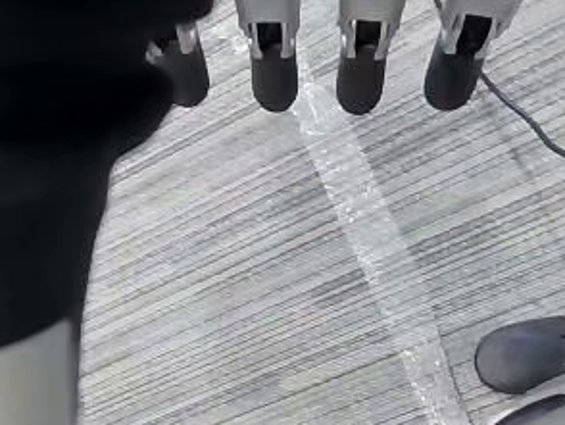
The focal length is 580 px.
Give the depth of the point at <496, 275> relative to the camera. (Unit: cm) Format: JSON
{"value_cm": 57.6}
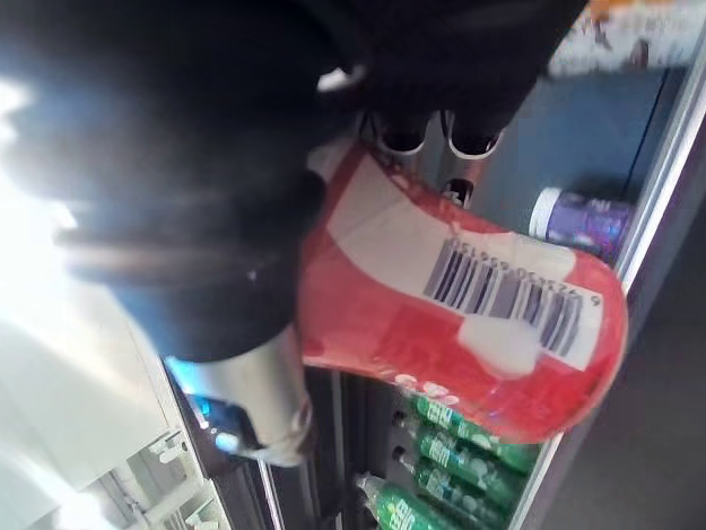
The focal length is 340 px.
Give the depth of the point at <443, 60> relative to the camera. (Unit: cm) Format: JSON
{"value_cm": 6.6}
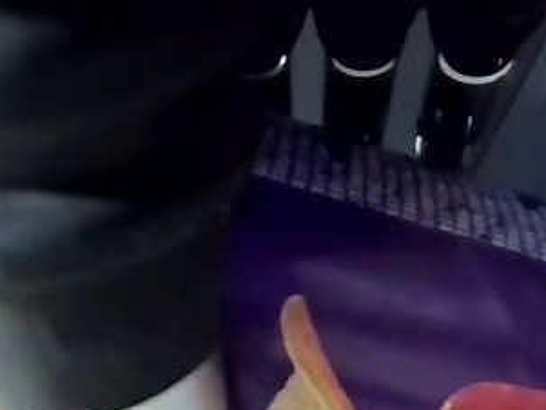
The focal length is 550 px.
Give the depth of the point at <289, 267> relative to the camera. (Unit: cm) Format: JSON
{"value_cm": 8.2}
